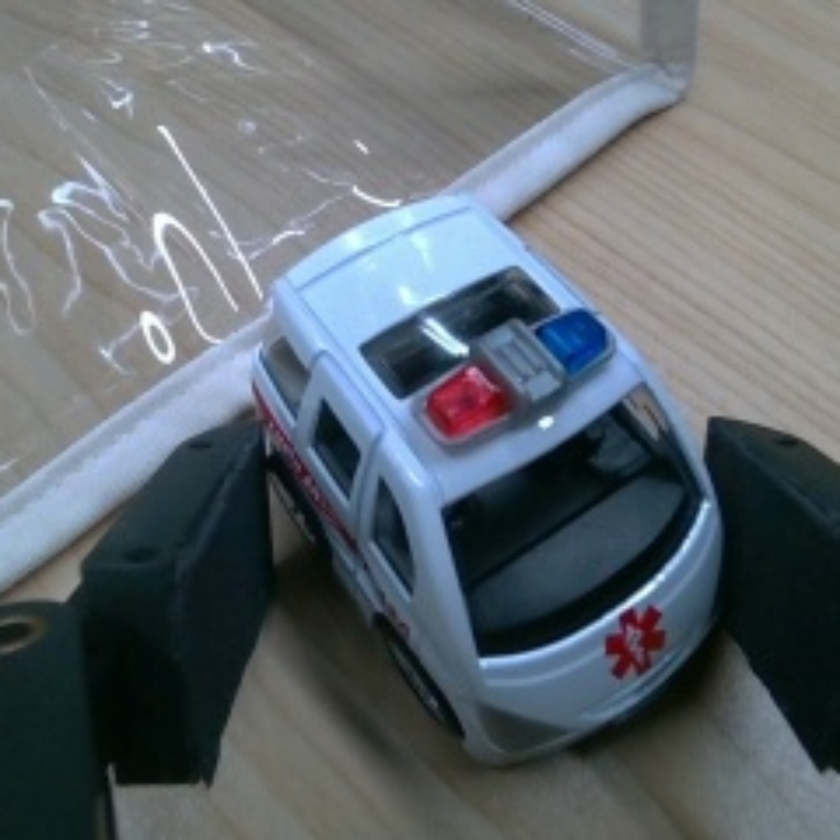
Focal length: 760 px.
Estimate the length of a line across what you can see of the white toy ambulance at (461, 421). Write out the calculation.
Physical span ≈ 6.2 cm
Edge pixels: (339, 240), (648, 699)
Span in pixels = √((648 - 339)² + (699 - 240)²) = 553 px
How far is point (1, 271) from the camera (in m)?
0.136
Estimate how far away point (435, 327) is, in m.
0.081
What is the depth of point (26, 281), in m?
0.134
